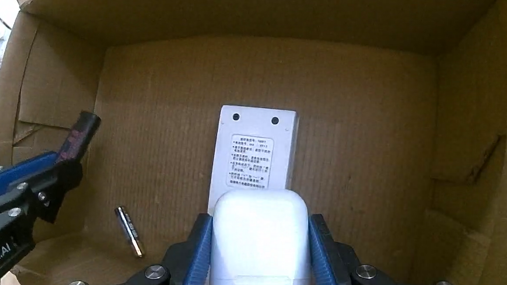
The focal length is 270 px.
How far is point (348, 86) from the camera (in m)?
0.155
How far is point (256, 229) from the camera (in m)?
0.105
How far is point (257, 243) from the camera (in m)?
0.102
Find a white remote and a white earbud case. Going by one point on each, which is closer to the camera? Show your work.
White remote: at (254, 152), depth ~ 14.7 cm
White earbud case: at (261, 250), depth ~ 10.1 cm
Depths: 10.1 < 14.7
Closer: white earbud case
